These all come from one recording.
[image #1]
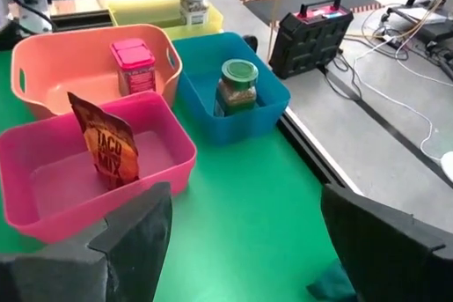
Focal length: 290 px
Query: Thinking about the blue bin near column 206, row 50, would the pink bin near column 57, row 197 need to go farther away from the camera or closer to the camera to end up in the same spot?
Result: farther
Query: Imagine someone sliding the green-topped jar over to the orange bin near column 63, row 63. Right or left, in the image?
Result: left
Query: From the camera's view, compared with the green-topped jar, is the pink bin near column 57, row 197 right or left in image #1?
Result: left
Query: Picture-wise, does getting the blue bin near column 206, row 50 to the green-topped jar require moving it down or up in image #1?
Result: down
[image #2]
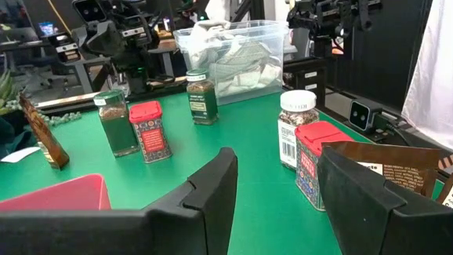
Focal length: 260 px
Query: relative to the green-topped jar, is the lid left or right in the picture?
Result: right
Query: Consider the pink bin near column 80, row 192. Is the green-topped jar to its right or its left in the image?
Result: right
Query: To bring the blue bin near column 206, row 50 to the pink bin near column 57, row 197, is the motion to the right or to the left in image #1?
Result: left
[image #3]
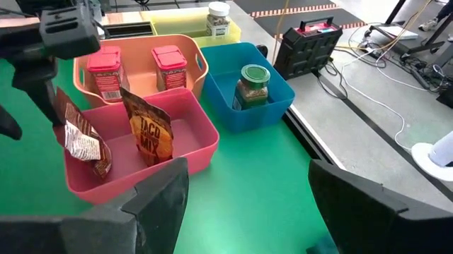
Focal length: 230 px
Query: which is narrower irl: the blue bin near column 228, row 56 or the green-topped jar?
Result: green-topped jar
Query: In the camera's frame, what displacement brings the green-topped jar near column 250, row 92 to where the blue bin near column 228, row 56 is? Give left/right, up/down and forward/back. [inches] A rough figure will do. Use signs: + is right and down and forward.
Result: (-1, -4, +6)
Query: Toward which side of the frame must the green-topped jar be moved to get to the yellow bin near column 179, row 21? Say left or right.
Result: left
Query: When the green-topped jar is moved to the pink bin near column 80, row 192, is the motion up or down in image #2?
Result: down
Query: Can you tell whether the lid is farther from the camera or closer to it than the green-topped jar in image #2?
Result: closer
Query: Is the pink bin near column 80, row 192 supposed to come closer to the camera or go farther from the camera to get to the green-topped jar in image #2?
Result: farther
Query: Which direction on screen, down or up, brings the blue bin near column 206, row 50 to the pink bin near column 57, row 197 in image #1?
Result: down
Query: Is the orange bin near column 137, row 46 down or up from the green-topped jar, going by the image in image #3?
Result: up
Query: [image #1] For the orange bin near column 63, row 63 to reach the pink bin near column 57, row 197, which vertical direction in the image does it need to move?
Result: down
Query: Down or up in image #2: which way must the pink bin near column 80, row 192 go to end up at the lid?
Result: up
